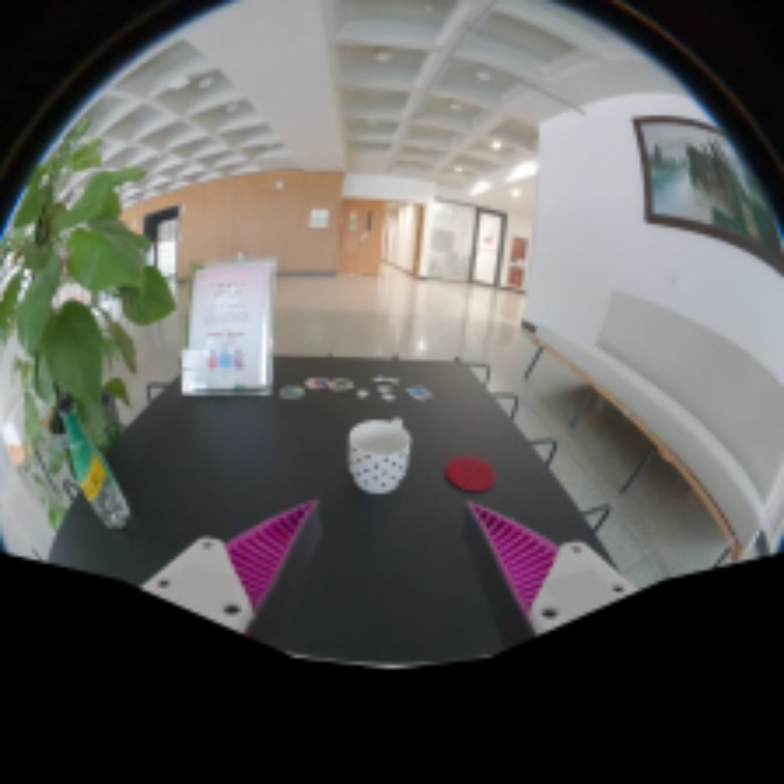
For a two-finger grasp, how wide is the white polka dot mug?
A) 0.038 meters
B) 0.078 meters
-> B
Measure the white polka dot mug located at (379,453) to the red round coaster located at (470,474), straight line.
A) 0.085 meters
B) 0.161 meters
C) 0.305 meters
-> B
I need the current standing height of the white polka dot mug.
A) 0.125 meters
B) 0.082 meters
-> B
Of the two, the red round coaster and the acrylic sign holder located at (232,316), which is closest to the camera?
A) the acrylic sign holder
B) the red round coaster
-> B
